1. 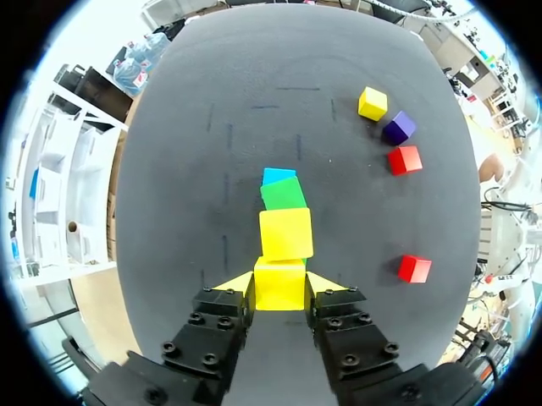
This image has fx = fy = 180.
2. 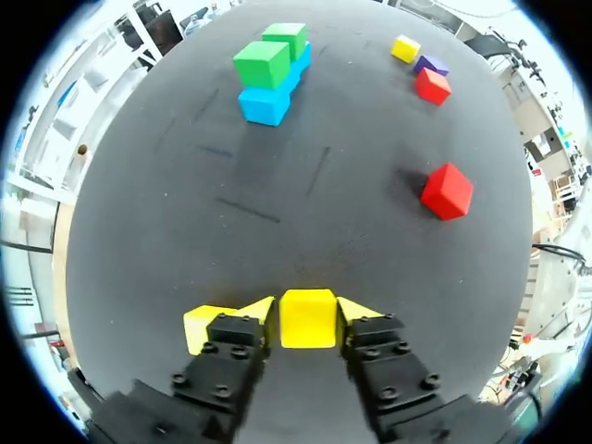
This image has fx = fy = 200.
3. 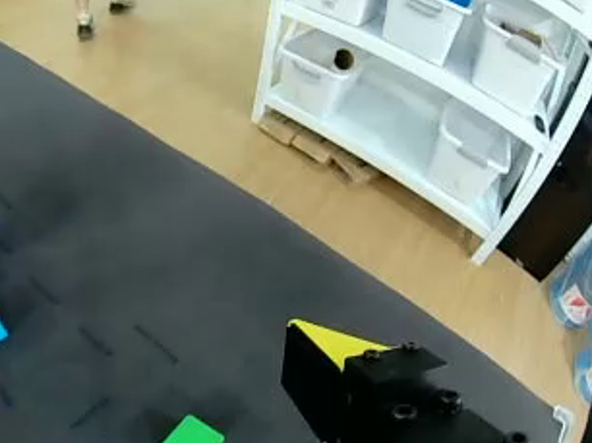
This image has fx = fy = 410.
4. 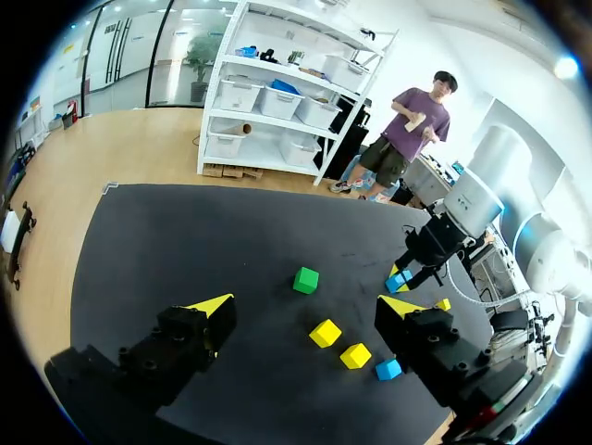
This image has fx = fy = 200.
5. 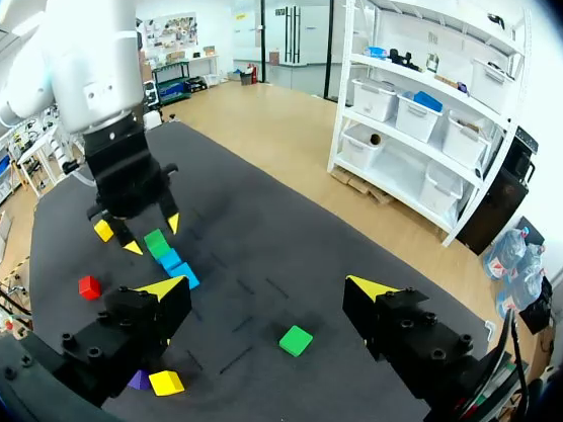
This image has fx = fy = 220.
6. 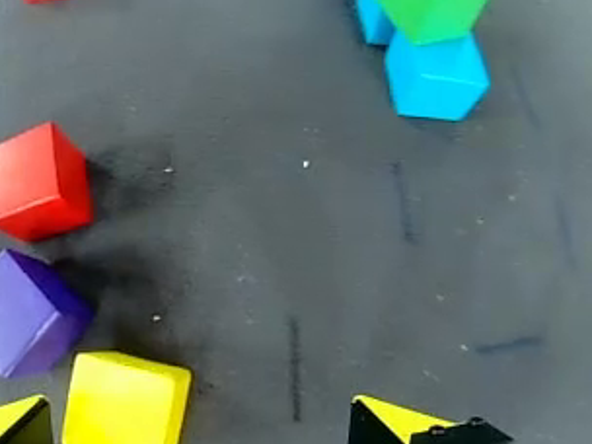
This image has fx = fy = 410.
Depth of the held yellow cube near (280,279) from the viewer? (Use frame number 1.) Its depth is about 9.8 cm.
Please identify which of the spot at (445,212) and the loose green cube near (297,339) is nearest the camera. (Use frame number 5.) It looks like the loose green cube near (297,339) is nearer.
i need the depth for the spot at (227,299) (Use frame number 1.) 7.1 cm, roughly.
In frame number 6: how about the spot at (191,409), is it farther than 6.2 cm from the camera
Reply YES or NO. YES
